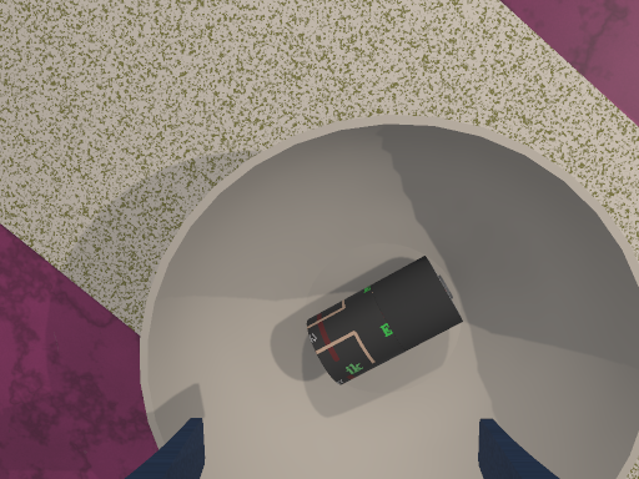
1. is the battery at (382, 321) further away than 20 inches from cam
A: Yes
B: No
B: No
2. So how far away from us is the bowl at (348, 233) in this picture?
A: 10 inches
B: 5 inches
A: 10 inches
3. How far away does the point at (177, 87) sit from the point where this was shot?
A: 4 inches
B: 10 inches
B: 10 inches
4. What distance separates the point at (257, 90) from the camera?
A: 3 inches
B: 10 inches
C: 5 inches
B: 10 inches
5. From this vantage point, how far off is the point at (330, 226)?
A: 10 inches
B: 6 inches
A: 10 inches
6. How far does the battery at (382, 321) sit from the bowl at (348, 233)?
A: 2 inches
B: 3 inches
A: 2 inches
7. How far is the point at (330, 226) located from the point at (541, 392)?
A: 2 inches
B: 21 inches
C: 5 inches
D: 10 inches
C: 5 inches
